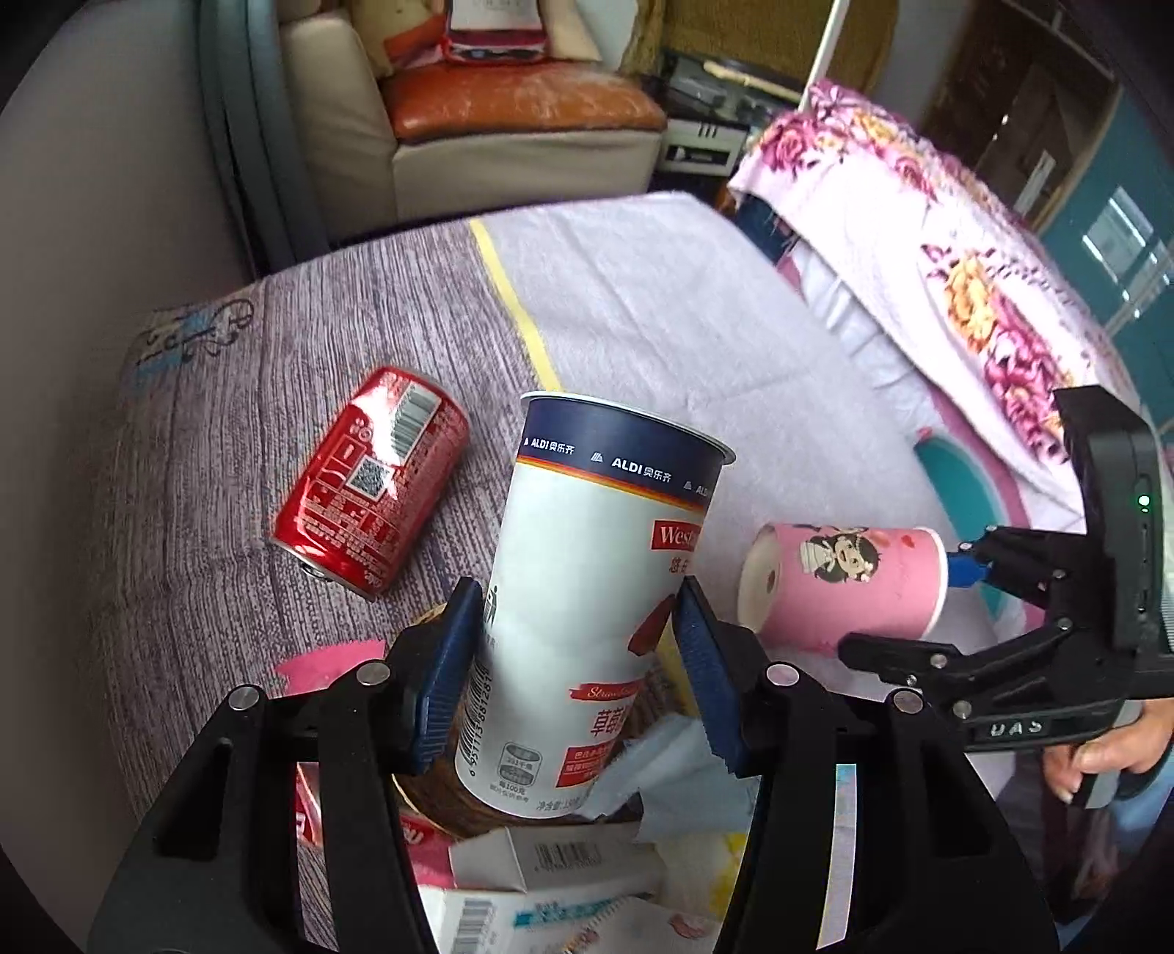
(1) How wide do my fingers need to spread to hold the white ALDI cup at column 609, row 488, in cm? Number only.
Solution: 4.3
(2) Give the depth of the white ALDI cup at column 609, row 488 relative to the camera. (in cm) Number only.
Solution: 9.4
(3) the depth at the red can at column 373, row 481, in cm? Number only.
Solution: 16.7
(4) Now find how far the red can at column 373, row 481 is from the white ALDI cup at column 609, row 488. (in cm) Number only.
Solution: 11.4
